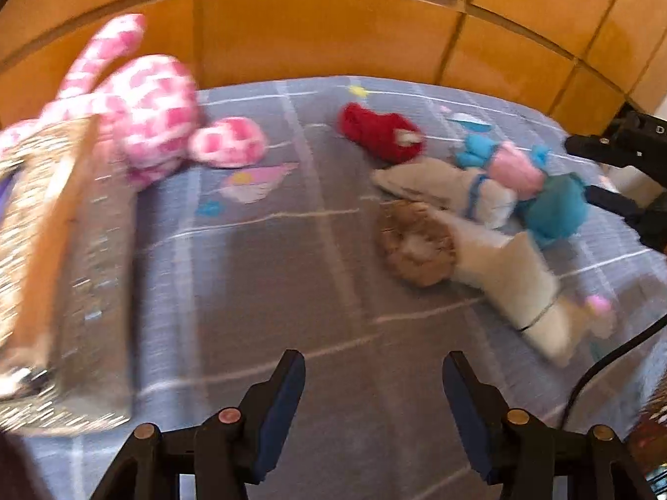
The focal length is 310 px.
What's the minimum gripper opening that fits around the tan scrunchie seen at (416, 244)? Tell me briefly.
Roughly 50 millimeters.
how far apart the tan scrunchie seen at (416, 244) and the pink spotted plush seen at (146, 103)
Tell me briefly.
They're about 217 millimeters apart.
